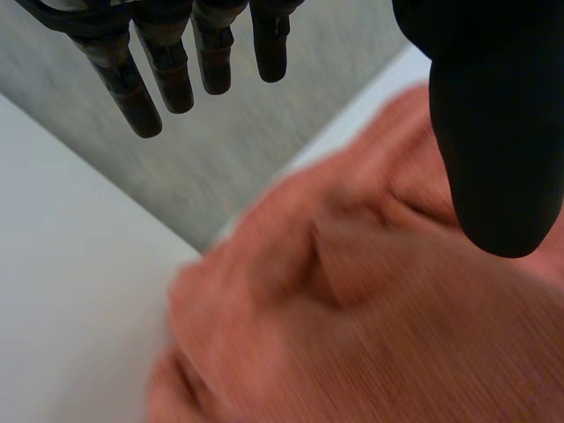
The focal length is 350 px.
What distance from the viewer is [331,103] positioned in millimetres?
522

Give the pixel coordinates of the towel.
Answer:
(370, 327)

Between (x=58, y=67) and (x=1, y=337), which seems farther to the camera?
(x=58, y=67)

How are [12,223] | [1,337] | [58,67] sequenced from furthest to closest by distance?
[58,67] → [12,223] → [1,337]

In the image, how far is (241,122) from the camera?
1.662 feet

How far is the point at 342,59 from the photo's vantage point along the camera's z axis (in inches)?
19.83

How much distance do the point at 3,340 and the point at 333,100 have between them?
0.478 metres

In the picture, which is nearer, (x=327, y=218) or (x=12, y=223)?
(x=327, y=218)

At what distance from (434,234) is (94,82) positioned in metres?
0.469

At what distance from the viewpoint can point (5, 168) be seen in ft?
1.259

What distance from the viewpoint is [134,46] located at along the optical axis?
45.0 cm

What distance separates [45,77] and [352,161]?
0.424 m

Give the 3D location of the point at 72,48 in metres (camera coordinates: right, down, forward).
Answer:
(-0.269, -0.212, 0.438)

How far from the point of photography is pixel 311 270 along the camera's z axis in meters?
0.208

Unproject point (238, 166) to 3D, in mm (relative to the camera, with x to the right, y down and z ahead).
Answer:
(-68, -74, 527)

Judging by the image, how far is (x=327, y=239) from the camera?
20.2 cm

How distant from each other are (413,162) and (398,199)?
0.025 metres

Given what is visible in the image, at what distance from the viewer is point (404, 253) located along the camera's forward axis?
0.169 metres
